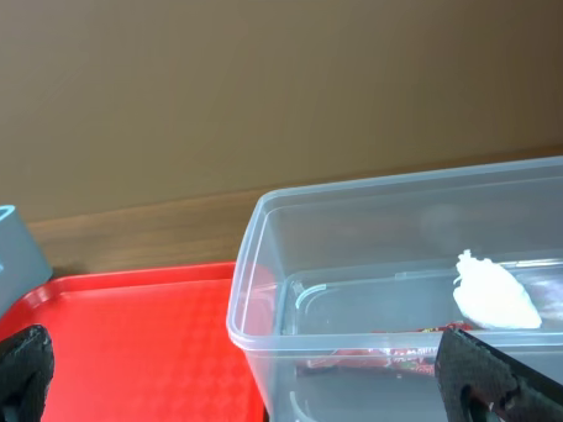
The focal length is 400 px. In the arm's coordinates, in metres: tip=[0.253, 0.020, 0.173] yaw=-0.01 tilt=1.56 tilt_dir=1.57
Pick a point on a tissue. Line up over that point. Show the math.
Tissue: pixel (496, 293)
Spot straight below the gripper: below the image
Error right in the image ~ 0.155 m
Error up in the image ~ 0.162 m
Image right, in the arm's axes = (cos(yaw), sin(yaw)) = (cos(-0.01), sin(-0.01)) = (1.000, -0.010)
Image up, in the arm's axes = (-sin(yaw), cos(yaw)) = (0.010, 1.000)
Move = error right * image right + error up * image up = 0.155 * (1.000, -0.010) + 0.162 * (0.010, 1.000) = (0.157, 0.160) m
Target = tip + move = (0.253, 0.020) + (0.157, 0.160) = (0.410, 0.180) m
Length of the move = sqrt(0.157**2 + 0.160**2) = 0.224 m
Already lined up (within 0.02 m)? 0.224 >= 0.02, so no
